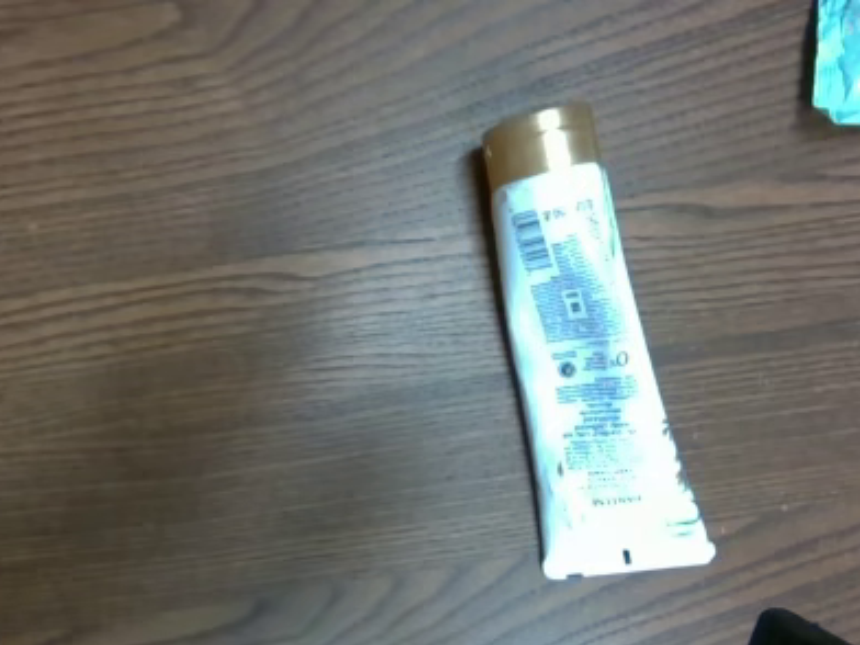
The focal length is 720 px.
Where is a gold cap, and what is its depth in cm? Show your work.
Location: (540, 141)
Edges: (485, 161), (594, 126)
Size in the image = √((594 - 485)² + (161 - 126)²) = 114 px
Actual size ≈ 4.7 cm
Distance = focal length × actual size / size in the image = 720 × 4.7 / 114 = 29.7 cm
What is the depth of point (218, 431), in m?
0.343
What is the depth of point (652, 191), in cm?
33.9
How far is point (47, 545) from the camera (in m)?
0.345
